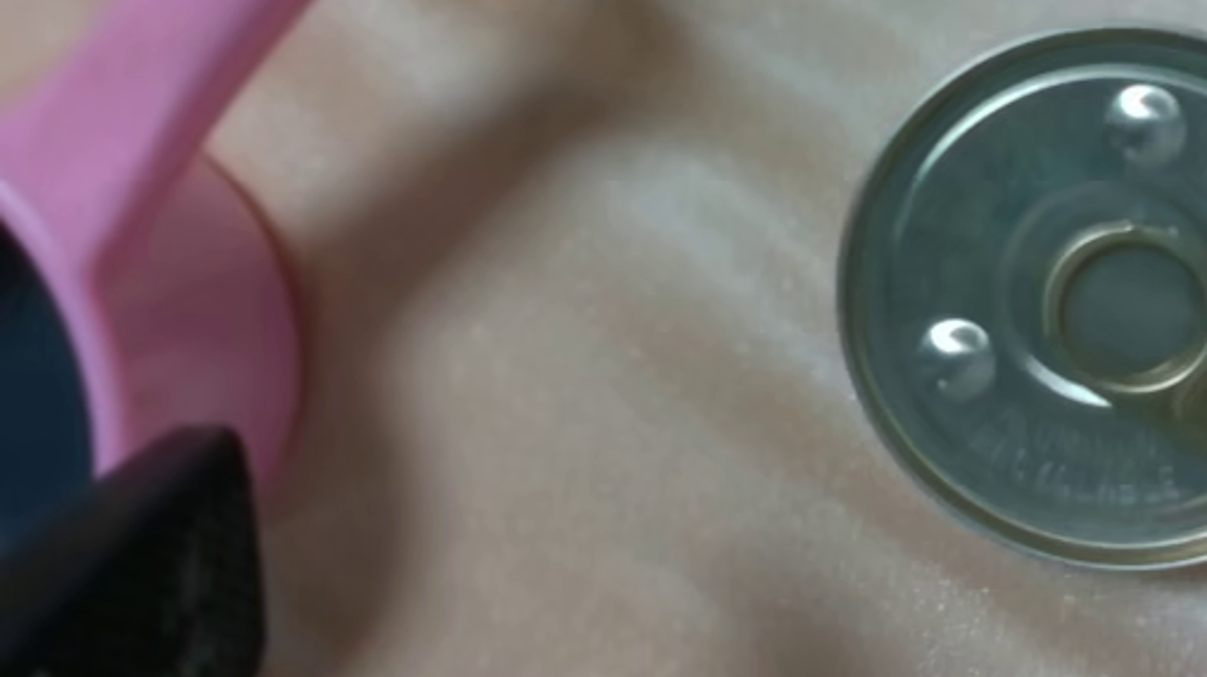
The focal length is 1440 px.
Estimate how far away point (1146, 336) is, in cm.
16.8
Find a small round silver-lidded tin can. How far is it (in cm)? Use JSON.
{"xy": [1122, 260], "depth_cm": 16.8}
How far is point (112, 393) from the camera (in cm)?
17.1
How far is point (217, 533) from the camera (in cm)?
10.3
